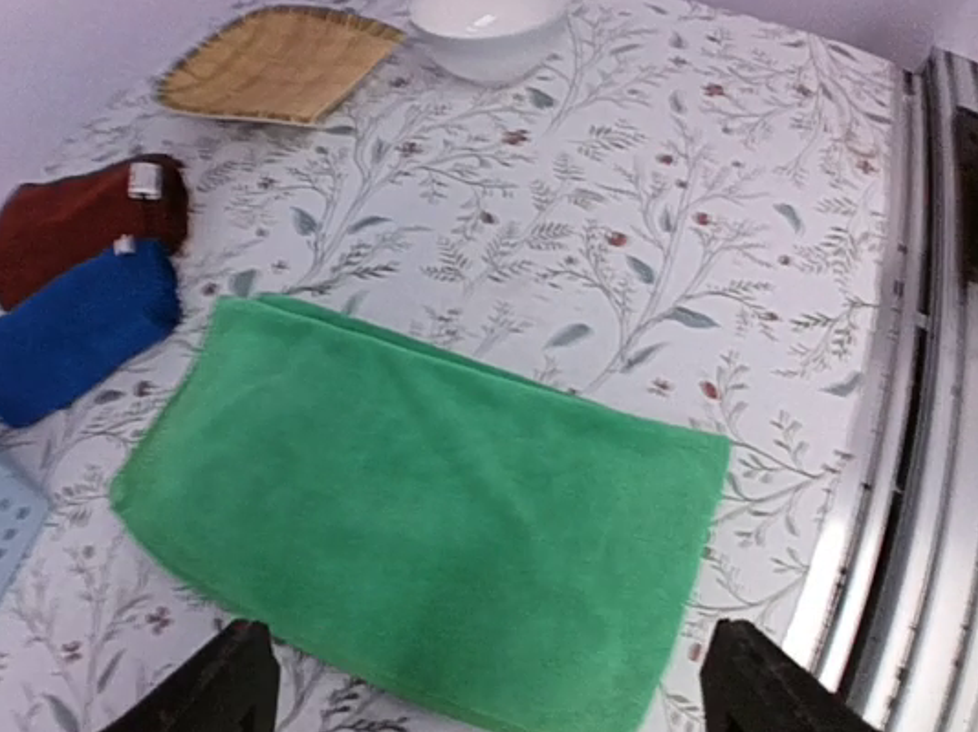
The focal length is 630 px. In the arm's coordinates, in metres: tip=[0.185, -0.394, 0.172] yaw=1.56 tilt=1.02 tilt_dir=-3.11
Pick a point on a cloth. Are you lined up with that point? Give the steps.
Cloth: at (480, 538)
Where the gripper would land if it went straight down: (515, 683)
Error right in the image: about -0.014 m
Error up in the image: about 0.063 m
Image right, in the arm's axes = (cos(yaw), sin(yaw)) = (cos(1.56), sin(1.56)) = (0.011, 1.000)
Image up, in the arm's axes = (-sin(yaw), cos(yaw)) = (-1.000, 0.011)
Move = error right * image right + error up * image up = -0.014 * (0.011, 1.000) + 0.063 * (-1.000, 0.011) = (-0.063, -0.013) m
New position = tip + move = (0.185, -0.394) + (-0.063, -0.013) = (0.122, -0.407) m
Length of the move = sqrt((-0.063)^2 + (-0.013)^2) = 0.064 m
Lined up (within 0.02 m)? 0.064 >= 0.02, so no
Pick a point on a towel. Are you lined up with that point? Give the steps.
Towel: at (65, 222)
Where the gripper would land if it went straight down: (515, 683)
Error right in the image: about -0.292 m
Error up in the image: about 0.248 m
Image right, in the arm's axes = (cos(yaw), sin(yaw)) = (cos(1.56), sin(1.56)) = (0.011, 1.000)
Image up, in the arm's axes = (-sin(yaw), cos(yaw)) = (-1.000, 0.011)
Move = error right * image right + error up * image up = -0.292 * (0.011, 1.000) + 0.248 * (-1.000, 0.011) = (-0.251, -0.289) m
New position = tip + move = (0.185, -0.394) + (-0.251, -0.289) = (-0.066, -0.683) m
Length of the move = sqrt((-0.251)^2 + (-0.289)^2) = 0.383 m
Lined up (within 0.02 m)? 0.383 >= 0.02, so no
